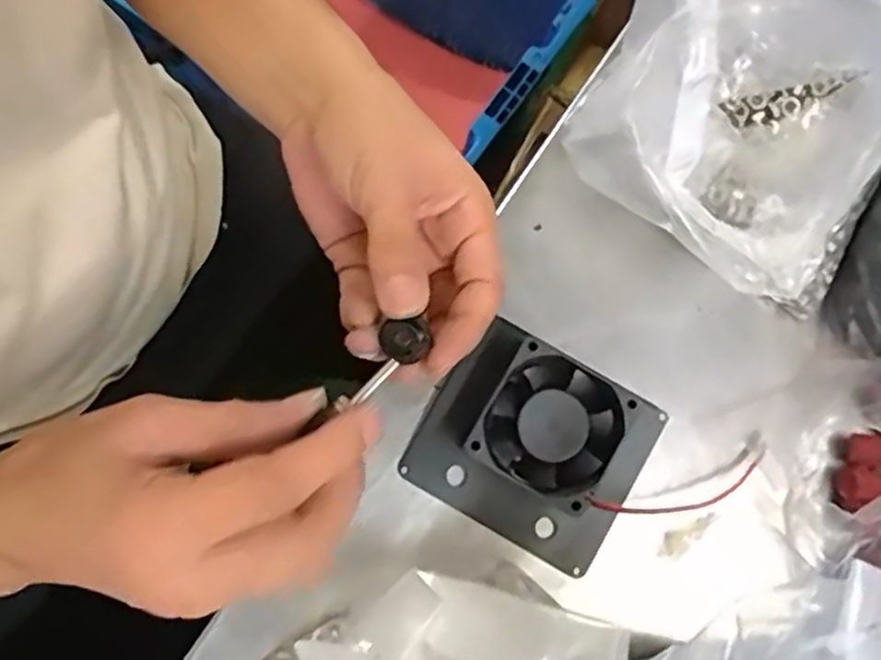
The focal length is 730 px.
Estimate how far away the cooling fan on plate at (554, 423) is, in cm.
33.1
